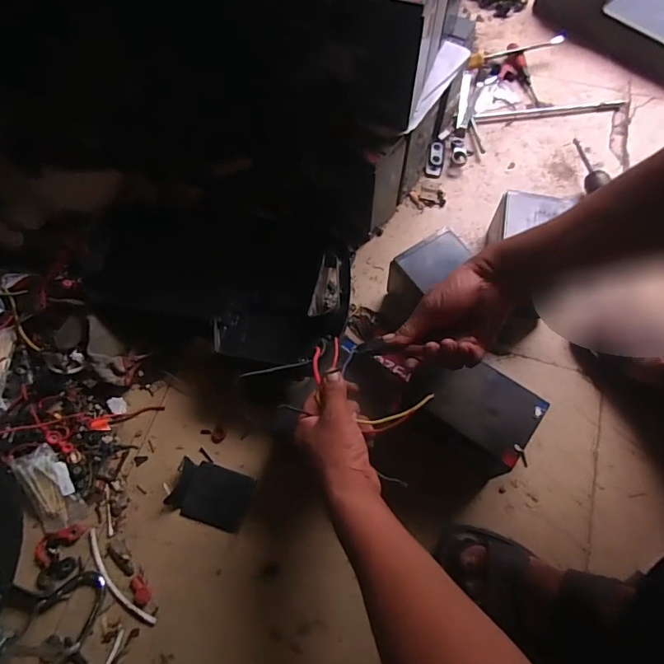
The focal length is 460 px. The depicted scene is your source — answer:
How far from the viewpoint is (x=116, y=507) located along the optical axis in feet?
1.997

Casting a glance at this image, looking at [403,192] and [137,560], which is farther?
[403,192]

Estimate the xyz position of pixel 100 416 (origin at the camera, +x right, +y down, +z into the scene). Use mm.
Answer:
(-325, 118, 646)

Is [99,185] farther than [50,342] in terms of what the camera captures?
Yes

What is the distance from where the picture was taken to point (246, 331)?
2.165 feet

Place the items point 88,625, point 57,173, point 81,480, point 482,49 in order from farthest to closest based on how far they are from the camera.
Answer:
1. point 482,49
2. point 57,173
3. point 81,480
4. point 88,625

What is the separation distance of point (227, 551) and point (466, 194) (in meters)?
0.664

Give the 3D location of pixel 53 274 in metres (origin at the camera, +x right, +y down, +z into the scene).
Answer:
(-0.418, -0.086, 0.691)

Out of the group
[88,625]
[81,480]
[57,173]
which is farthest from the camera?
[57,173]

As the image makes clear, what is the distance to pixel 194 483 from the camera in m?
0.617

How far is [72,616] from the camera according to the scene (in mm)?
567

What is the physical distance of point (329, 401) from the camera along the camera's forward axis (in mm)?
469

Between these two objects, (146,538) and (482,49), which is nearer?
(146,538)

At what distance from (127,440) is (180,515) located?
0.131 meters

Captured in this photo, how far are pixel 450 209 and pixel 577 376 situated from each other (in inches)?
13.15

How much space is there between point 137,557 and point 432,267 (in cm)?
53.8

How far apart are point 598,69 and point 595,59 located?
2.3cm

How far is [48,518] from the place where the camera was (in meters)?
0.596

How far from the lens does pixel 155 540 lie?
593 mm

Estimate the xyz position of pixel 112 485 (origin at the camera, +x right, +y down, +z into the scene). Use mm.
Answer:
(-295, 207, 620)

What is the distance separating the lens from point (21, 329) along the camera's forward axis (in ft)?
2.184

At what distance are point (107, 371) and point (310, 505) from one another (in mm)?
338

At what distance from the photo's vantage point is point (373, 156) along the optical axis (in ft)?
2.007
